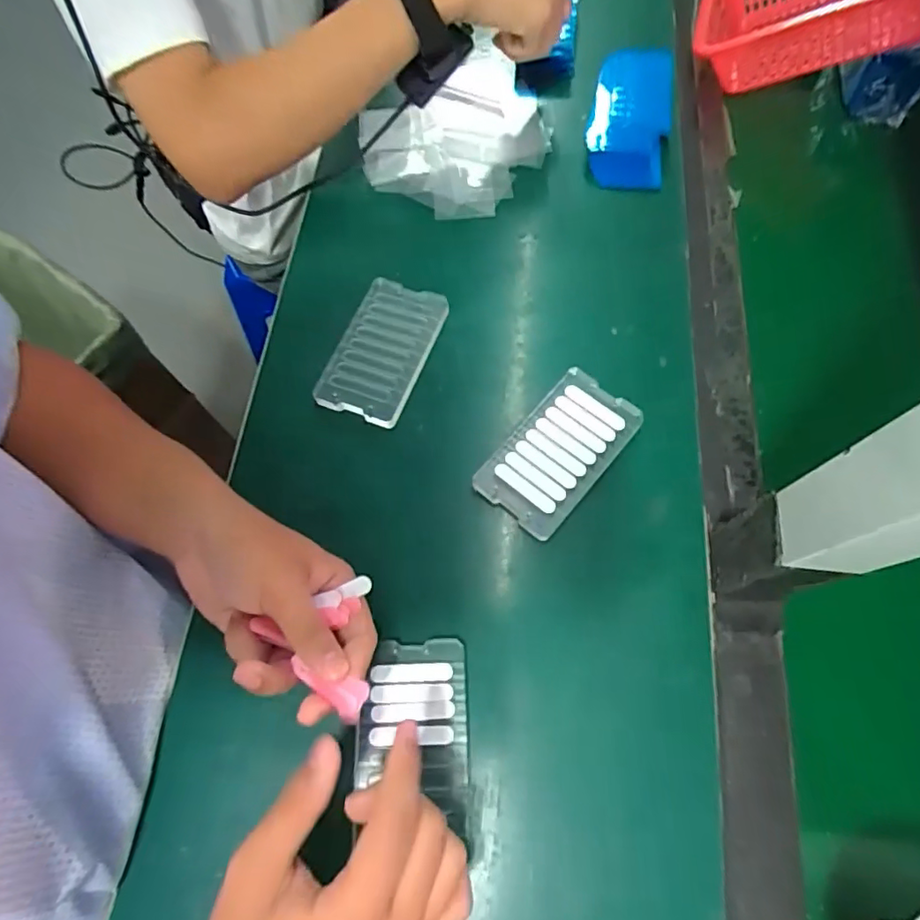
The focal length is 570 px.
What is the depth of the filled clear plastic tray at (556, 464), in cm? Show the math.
Edges: (625, 399), (520, 526)
Real size: about 12.1 cm
Size in pixels = sqrt((625 - 520)^2 + (526 - 399)^2) = 165 px
Distance from the camera = focal length * real size / size in pixels = 570 * 12.1 / 165 = 41.8 cm
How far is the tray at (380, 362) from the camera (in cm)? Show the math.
Edges: (430, 291), (366, 422)
Real size: about 11.7 cm
Size in pixels = sqrt((430 - 366)^2 + (422 - 291)^2) = 146 px
Distance from the camera = focal length * real size / size in pixels = 570 * 11.7 / 146 = 45.7 cm
